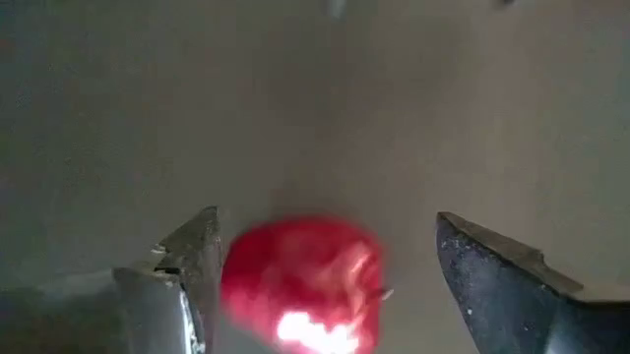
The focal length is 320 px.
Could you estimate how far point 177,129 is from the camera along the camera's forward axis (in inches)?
8.84

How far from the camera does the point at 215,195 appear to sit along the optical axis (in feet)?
0.705

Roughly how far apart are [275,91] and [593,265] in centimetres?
23.1

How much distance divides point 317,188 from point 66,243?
175 millimetres

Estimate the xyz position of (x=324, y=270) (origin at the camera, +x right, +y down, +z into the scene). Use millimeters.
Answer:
(4, 42, 143)

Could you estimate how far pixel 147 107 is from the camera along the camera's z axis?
9.01 inches

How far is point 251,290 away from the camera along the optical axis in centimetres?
14.7

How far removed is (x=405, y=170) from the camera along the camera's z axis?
21.0cm

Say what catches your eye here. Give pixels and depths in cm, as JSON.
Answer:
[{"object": "apple", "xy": [300, 286], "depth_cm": 14.1}]

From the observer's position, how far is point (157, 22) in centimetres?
24.0

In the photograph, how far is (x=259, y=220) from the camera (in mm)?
210

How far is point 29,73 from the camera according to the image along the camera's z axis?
0.786 feet

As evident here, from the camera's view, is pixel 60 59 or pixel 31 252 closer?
pixel 31 252

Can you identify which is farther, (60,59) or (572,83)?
(60,59)

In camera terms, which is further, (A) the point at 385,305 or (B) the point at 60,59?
(B) the point at 60,59

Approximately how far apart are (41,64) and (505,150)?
341 mm

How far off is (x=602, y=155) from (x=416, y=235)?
132mm

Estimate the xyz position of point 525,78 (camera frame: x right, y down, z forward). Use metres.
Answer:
(0.144, -0.068, 0.216)
